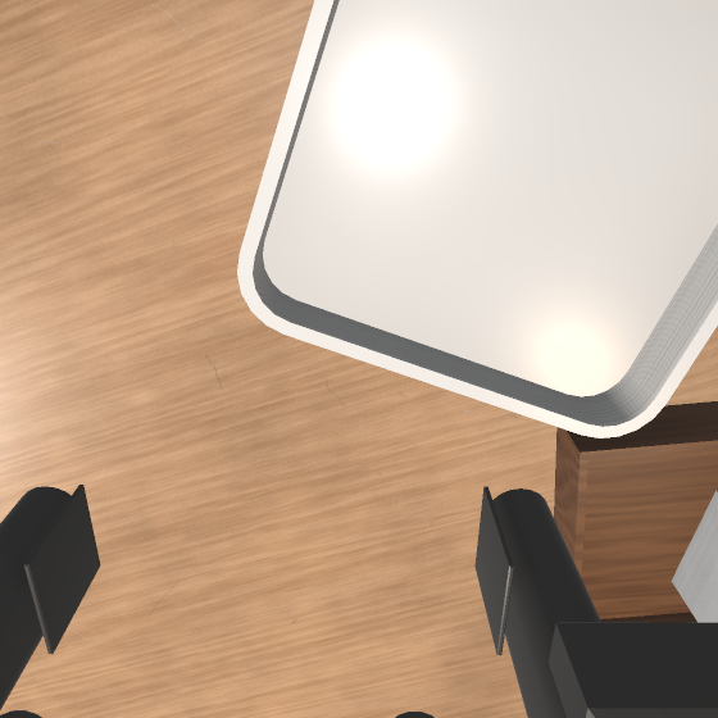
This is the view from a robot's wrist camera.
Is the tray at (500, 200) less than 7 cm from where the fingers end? No.
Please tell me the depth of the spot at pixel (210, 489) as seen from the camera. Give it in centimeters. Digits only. 28.1
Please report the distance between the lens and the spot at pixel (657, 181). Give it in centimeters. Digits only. 22.3
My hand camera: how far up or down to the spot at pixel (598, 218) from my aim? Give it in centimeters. 2.4 up
